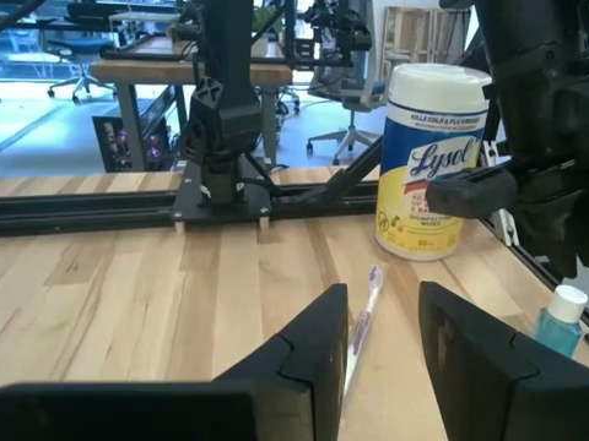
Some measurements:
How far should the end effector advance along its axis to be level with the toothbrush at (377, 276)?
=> 28.9 centimetres
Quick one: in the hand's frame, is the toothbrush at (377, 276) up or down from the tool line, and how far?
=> 14.4 centimetres down
